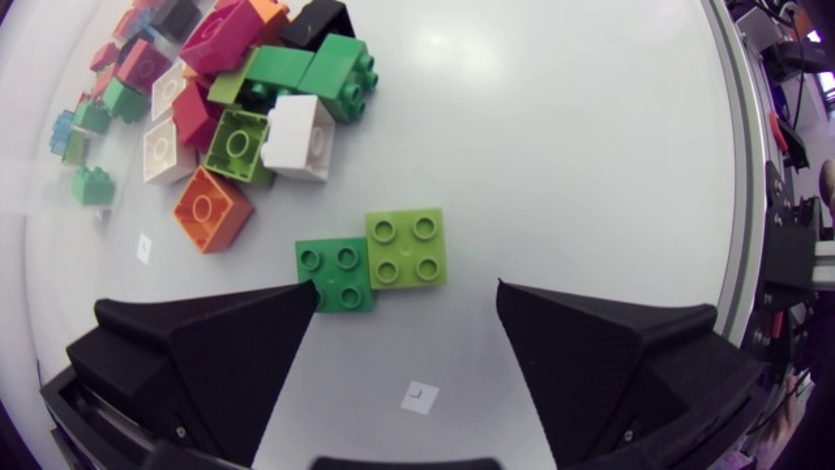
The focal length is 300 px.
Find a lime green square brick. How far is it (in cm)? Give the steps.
Location: (405, 233)
Opposite edges: (403, 211), (409, 286)
Span in the image = √((409 - 403)² + (286 - 211)²) = 75 px
Physical span ≈ 3.1 cm
Distance from the camera = focal length · physical span / span in the image = 300 · 3.1 / 75 = 12.4 cm
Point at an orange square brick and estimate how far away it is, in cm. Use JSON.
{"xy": [213, 209], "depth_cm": 12.1}
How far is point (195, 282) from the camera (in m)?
0.139
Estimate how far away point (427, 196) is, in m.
0.138
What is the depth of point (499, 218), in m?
0.136
